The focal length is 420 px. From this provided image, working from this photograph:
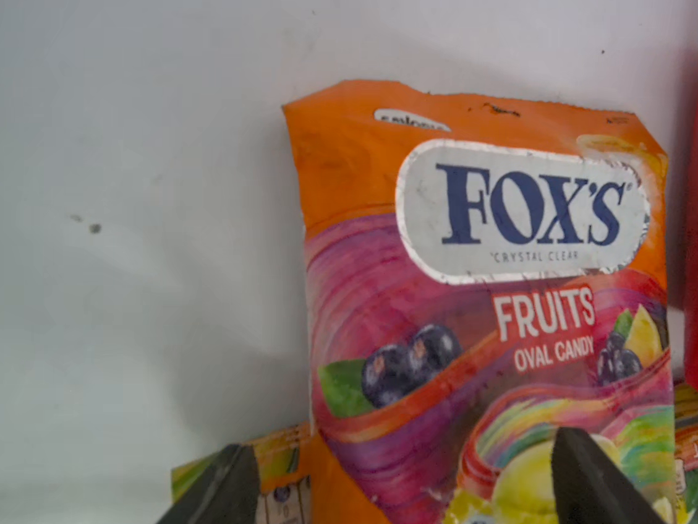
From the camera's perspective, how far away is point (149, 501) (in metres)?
0.125

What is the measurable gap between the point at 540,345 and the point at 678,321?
0.396 feet

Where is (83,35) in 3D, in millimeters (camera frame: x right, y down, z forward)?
(-63, -51, 101)

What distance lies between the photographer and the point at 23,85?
0.099 meters

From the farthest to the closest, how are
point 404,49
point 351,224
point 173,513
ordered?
point 404,49, point 351,224, point 173,513

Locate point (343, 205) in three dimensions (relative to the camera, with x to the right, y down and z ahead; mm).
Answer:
(-1, -13, 100)

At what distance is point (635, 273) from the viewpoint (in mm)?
132

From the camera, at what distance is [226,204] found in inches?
4.60

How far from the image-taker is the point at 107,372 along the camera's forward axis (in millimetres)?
116

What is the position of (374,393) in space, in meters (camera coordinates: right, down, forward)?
(0.007, 0.028, 0.098)

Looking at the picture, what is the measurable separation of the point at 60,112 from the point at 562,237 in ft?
0.450

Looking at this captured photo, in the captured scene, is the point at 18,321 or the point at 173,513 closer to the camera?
the point at 173,513

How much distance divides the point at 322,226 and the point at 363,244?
0.011m

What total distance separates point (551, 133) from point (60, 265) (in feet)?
0.466

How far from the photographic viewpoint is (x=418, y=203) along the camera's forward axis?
0.102 metres

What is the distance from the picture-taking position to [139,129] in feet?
0.353

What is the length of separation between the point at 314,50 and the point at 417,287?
0.070m

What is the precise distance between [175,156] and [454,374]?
8.8 centimetres

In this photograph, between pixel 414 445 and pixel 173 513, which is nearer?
pixel 173 513

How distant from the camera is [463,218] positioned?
0.352 feet

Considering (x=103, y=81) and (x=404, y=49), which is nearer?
(x=103, y=81)

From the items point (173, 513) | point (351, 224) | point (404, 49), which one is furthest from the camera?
point (404, 49)

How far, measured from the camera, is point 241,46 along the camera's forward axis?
11.1 centimetres
